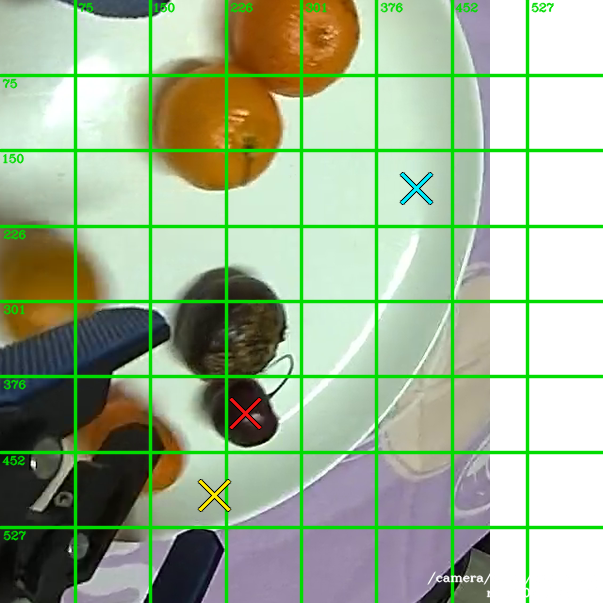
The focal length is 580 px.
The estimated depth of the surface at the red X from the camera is 9in.
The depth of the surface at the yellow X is 10in.
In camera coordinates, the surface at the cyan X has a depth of 10in.
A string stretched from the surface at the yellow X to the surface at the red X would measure 2in.
